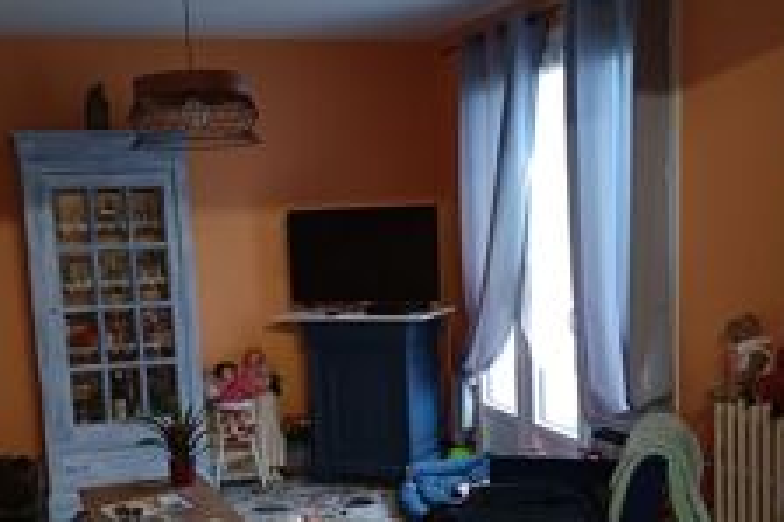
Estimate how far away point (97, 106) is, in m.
5.353
